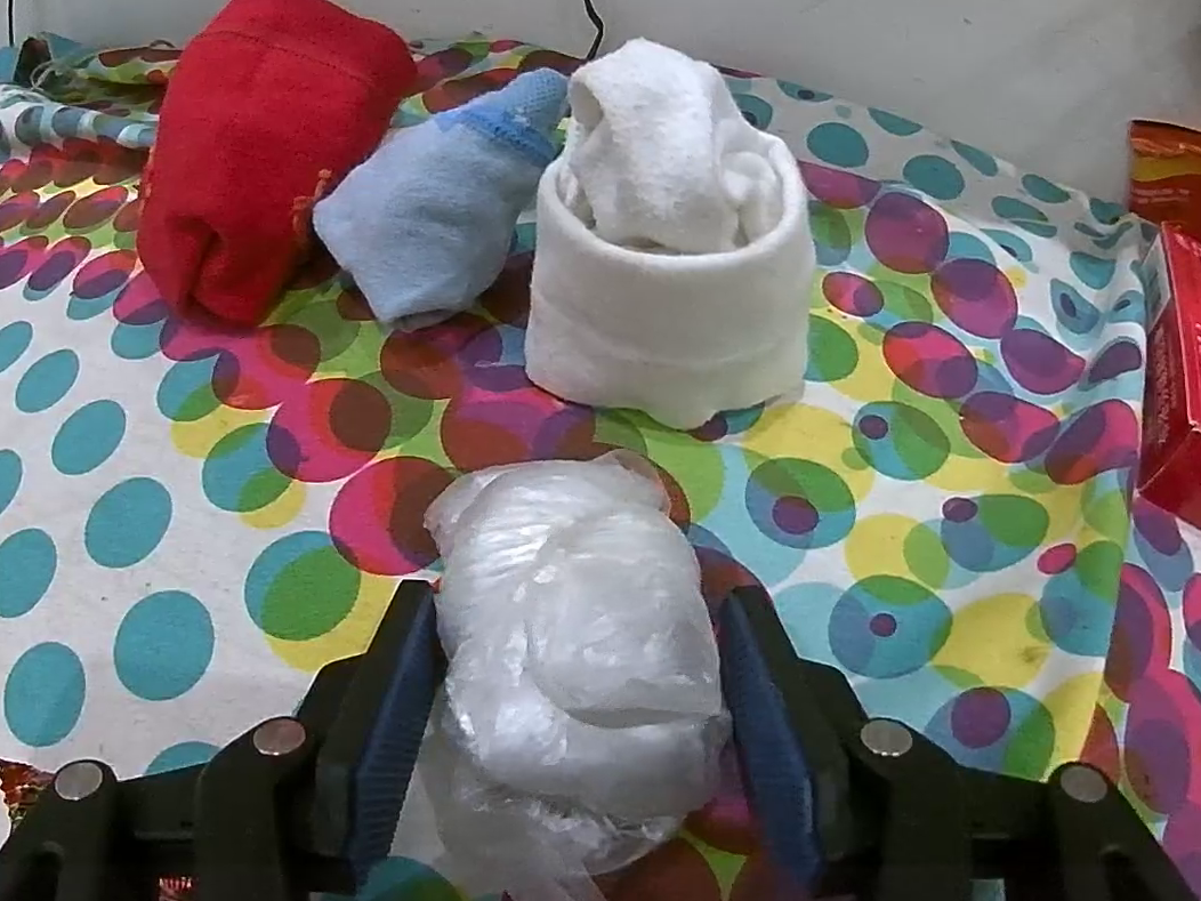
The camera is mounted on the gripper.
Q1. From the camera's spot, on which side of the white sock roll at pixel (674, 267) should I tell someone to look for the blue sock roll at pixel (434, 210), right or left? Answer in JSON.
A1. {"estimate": "left"}

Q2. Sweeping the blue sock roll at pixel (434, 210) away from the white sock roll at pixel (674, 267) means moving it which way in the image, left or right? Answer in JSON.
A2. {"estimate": "left"}

